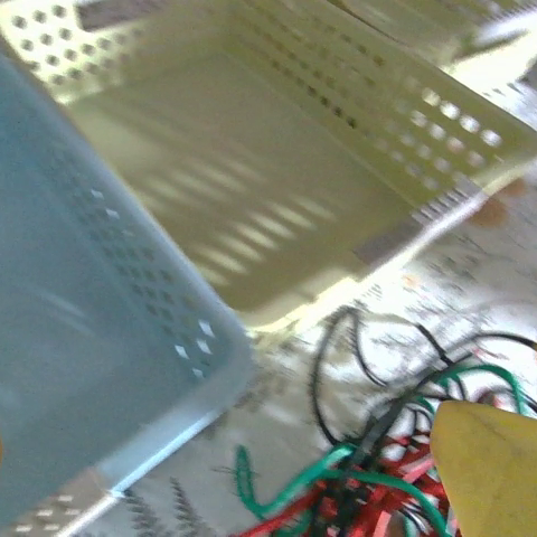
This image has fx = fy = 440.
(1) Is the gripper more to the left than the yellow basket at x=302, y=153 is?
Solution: Yes
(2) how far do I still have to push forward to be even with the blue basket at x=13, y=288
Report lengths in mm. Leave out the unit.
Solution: 156
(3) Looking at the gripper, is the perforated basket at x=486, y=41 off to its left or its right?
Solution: right
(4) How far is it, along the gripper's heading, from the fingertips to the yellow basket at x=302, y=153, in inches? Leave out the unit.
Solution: 10.5
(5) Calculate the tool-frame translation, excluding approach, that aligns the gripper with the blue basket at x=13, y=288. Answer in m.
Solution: left: 0.115; down: 0.050
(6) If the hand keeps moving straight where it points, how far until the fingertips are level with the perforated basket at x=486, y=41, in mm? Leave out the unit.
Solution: 266
